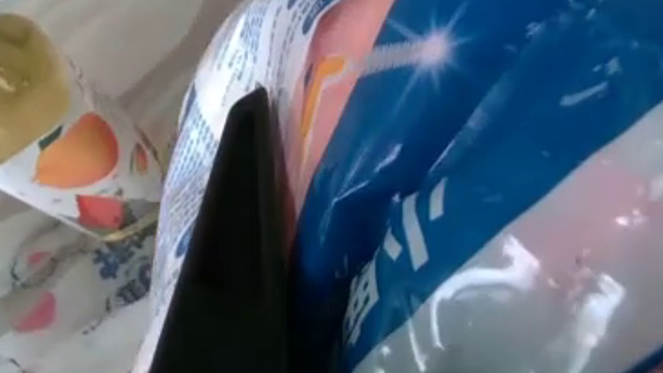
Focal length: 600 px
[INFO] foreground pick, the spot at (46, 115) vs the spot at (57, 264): spot at (46, 115)
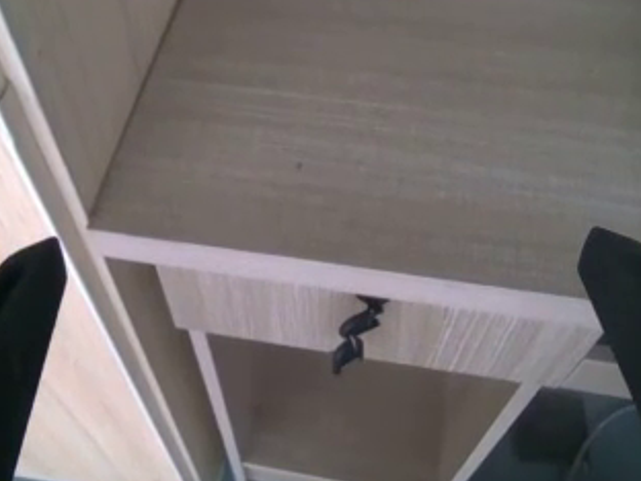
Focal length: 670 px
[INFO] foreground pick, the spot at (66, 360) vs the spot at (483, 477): spot at (66, 360)
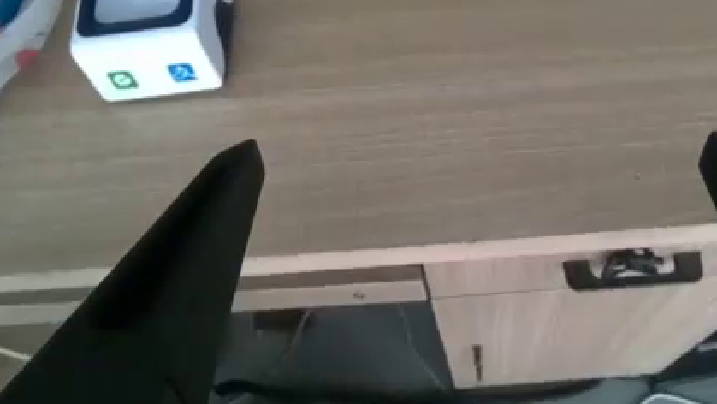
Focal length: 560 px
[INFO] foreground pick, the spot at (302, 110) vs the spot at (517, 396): spot at (302, 110)
